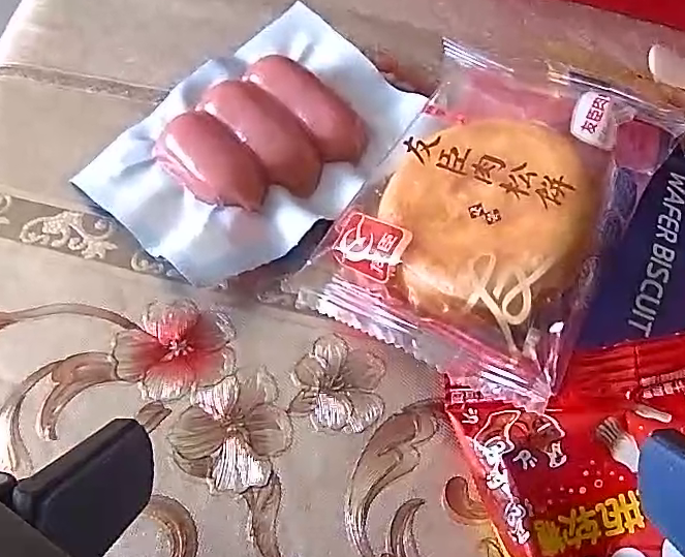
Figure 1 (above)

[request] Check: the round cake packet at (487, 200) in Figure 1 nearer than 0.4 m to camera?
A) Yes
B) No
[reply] A
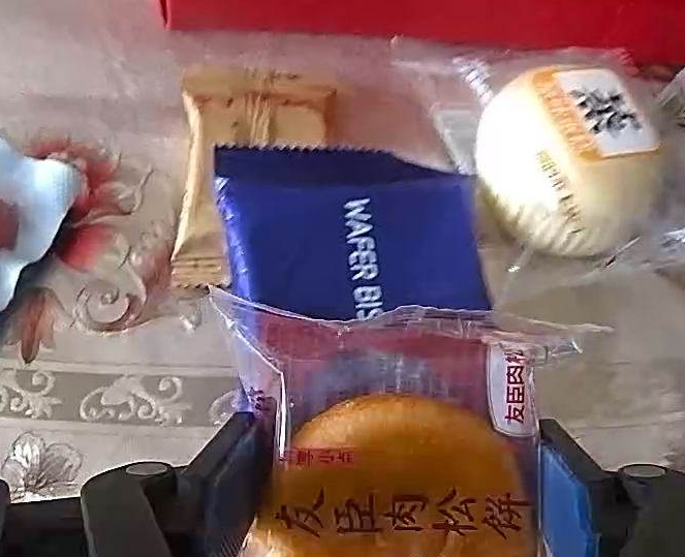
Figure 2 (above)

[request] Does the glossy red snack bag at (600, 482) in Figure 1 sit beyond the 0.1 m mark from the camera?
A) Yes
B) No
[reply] A
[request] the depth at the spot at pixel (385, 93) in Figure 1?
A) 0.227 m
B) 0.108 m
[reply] A
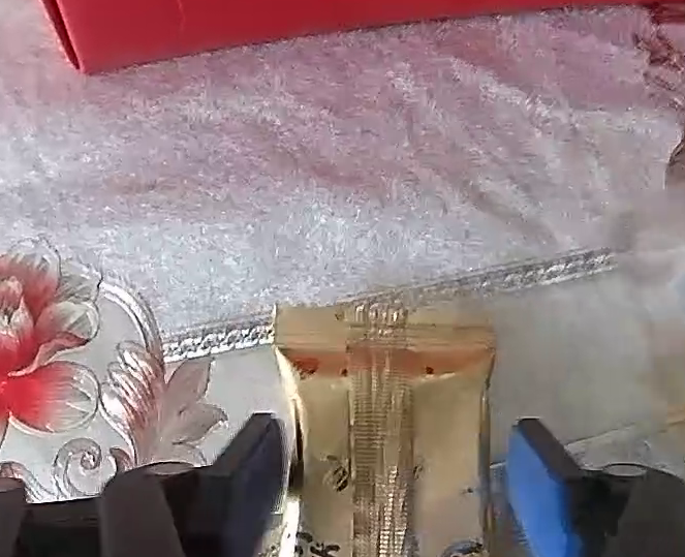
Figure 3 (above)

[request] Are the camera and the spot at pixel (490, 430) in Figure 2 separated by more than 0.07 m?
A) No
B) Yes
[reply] B
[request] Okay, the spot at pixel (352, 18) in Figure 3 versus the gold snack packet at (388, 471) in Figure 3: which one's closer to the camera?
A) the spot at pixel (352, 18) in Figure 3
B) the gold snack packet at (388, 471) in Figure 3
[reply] B
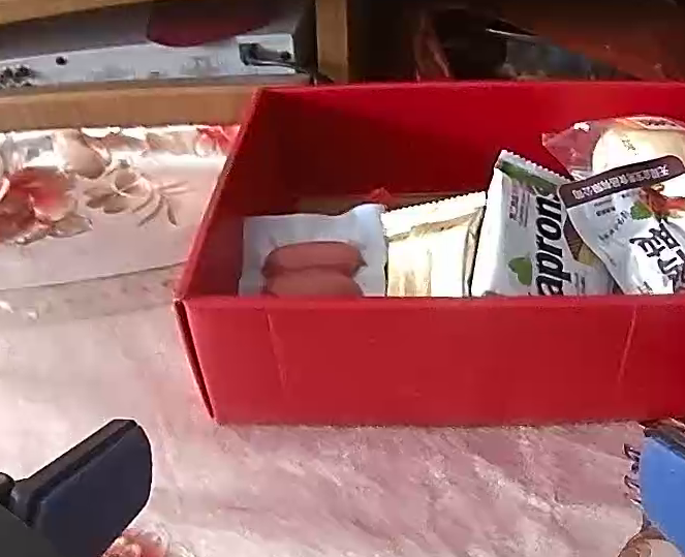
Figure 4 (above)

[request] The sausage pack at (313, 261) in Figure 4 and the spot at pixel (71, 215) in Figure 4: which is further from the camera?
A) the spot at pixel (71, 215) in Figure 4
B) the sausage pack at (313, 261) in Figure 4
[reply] A
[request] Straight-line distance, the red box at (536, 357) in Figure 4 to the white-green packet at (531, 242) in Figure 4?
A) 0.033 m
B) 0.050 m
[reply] B
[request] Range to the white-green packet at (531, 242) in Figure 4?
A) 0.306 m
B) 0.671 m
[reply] A
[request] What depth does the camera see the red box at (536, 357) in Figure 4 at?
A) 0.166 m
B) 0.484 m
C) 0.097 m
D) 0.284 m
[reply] D
